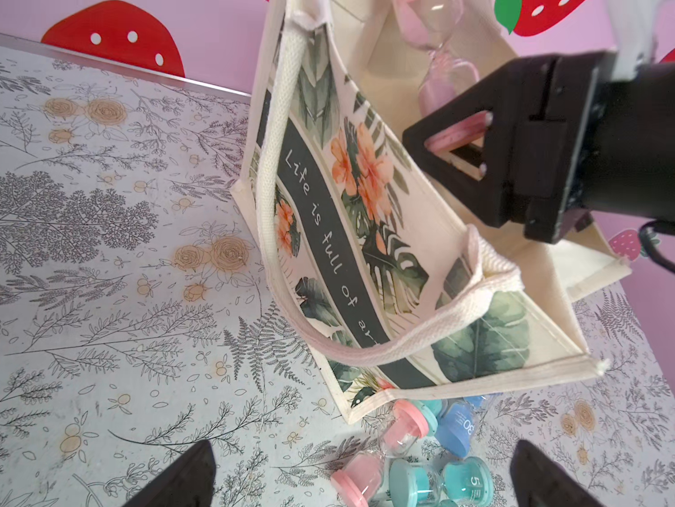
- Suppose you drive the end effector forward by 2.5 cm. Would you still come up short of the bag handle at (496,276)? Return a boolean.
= True
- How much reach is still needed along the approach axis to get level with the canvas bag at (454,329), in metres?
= 0.045
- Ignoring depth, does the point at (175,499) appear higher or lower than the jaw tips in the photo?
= Lower
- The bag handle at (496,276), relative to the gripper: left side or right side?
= right
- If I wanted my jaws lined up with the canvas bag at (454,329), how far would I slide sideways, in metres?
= right by 0.038
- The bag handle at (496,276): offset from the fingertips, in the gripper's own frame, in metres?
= right by 0.050 / up by 0.036 / forward by 0.043
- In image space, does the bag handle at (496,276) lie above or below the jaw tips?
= Above
